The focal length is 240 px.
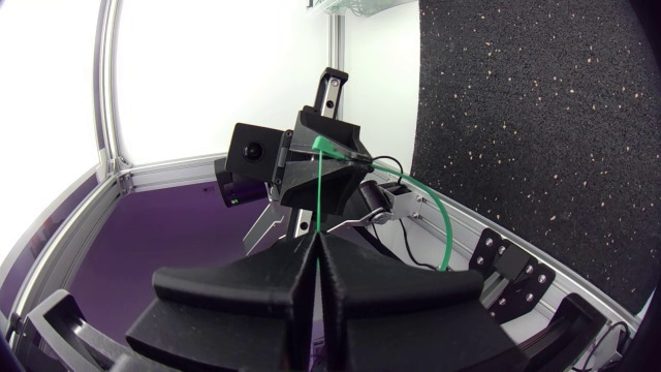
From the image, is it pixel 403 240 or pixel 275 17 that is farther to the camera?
pixel 275 17

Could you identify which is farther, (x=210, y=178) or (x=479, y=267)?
(x=210, y=178)

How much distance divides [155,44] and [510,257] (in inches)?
37.45

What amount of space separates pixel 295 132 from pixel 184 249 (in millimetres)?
2031

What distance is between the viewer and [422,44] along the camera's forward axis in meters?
0.396

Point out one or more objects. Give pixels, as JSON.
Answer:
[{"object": "tie", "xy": [319, 196]}]

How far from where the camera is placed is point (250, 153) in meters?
0.193

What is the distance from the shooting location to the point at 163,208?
2.005 meters

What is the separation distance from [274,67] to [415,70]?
430mm

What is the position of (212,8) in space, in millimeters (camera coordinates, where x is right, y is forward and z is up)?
(-328, 523, 501)

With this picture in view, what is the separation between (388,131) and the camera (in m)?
0.575

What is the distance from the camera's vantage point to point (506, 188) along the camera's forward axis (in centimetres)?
28.9

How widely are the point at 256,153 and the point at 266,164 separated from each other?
0.013 metres

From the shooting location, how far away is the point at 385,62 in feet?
1.746

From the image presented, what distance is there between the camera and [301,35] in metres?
0.663

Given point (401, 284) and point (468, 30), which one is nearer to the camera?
point (401, 284)

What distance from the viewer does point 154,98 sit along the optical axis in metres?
0.548

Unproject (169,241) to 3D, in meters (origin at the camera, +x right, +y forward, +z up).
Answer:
(-1.350, 1.728, -0.599)
